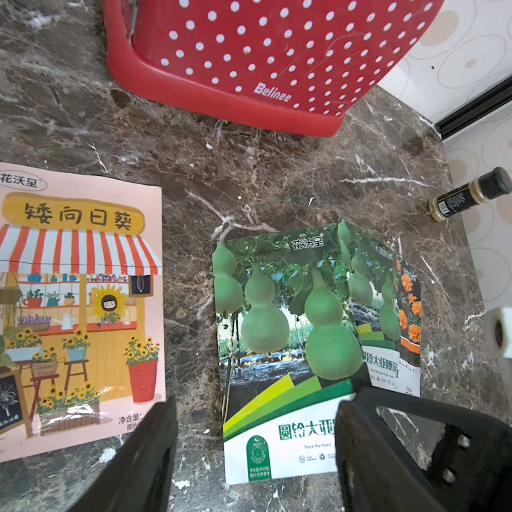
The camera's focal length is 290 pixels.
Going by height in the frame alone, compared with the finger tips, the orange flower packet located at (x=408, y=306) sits higher.
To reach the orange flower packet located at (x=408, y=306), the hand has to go right.
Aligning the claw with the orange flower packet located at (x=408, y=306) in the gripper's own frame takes 0.216 m right and 0.148 m down.
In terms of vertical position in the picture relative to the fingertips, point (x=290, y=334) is further up.
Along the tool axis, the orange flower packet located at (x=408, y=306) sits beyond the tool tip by 0.259 m.
